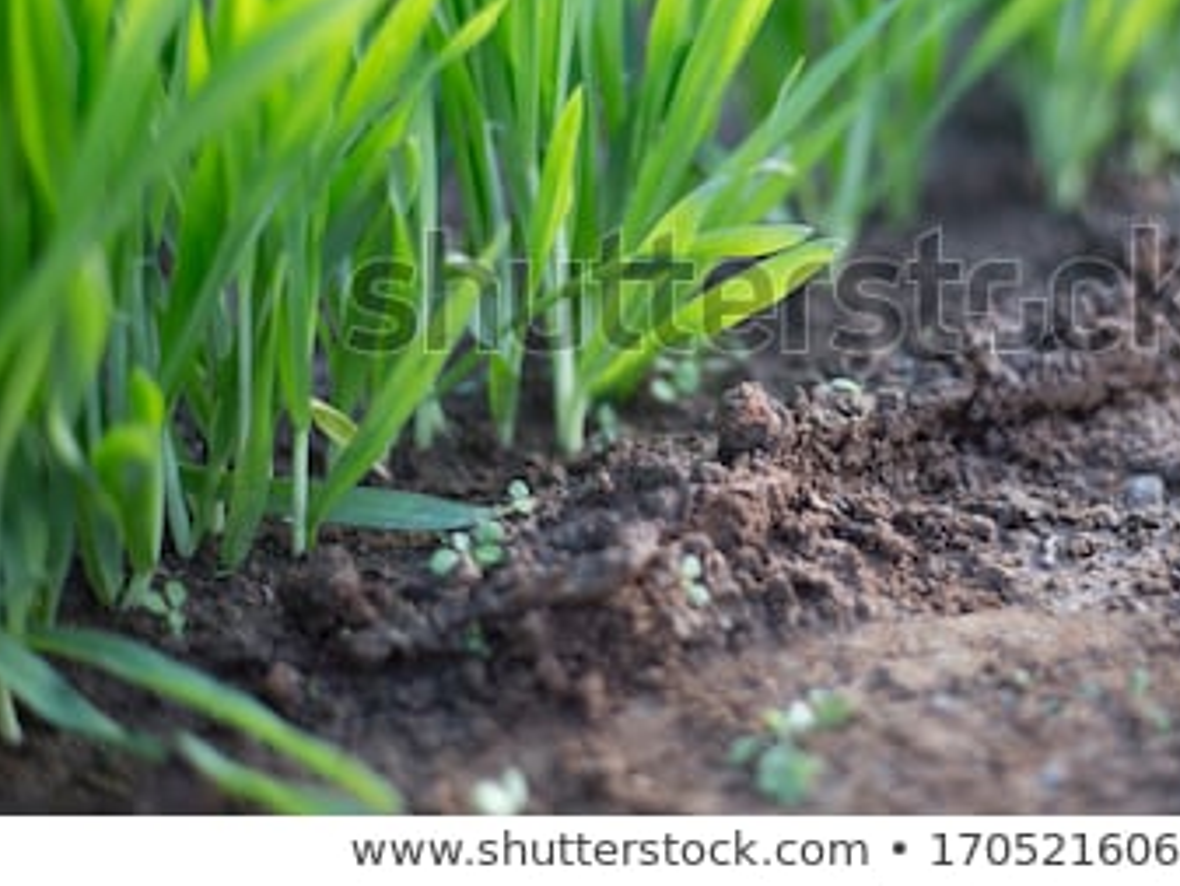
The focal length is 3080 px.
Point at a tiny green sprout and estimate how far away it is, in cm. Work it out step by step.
Position in the image: (789, 751)
Opposite edges: (758, 789), (835, 695)
Apparent span = sqrt((835 - 758)^2 + (789 - 695)^2) = 122 px
Real span: about 2.2 cm
Distance = focal length * real span / apparent span = 3080 * 2.2 / 122 = 55.5 cm
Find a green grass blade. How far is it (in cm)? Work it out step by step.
Position in the image: (218, 709)
Opposite edges: (33, 635), (397, 796)
Apparent span = sqrt((397 - 33)^2 + (796 - 635)^2) = 398 px
Real span: about 6.8 cm
Distance = focal length * real span / apparent span = 3080 * 6.8 / 398 = 52.6 cm
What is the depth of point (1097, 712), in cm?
57.0
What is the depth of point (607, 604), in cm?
57.9
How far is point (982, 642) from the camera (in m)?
0.59
